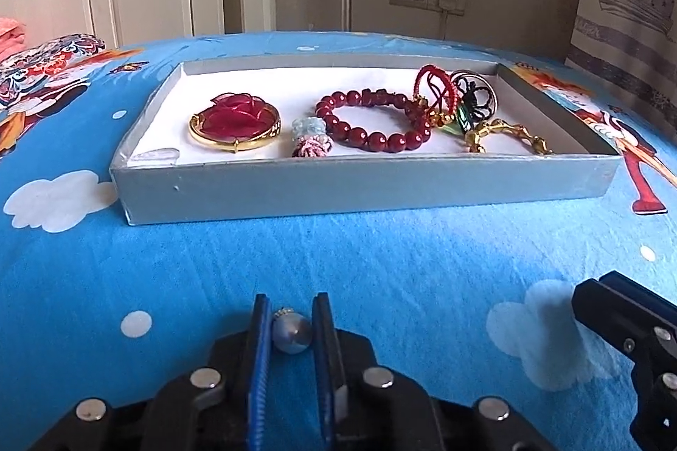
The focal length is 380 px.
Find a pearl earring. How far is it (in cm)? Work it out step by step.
Pixel: (291, 337)
Edge pixels: (291, 308), (291, 355)
Apparent size = 355 - 308 = 47 px
Actual size ~ 1.6 cm
Depth = focal length * actual size / apparent size = 380 * 1.6 / 47 = 12.9 cm
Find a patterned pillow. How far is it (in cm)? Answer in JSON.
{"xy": [33, 74], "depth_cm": 53.5}
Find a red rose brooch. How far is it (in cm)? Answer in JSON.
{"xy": [236, 120], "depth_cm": 22.1}
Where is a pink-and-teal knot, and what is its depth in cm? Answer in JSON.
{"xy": [312, 138], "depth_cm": 20.3}
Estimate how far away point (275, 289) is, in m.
0.144
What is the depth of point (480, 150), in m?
0.208
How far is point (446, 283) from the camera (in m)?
0.143
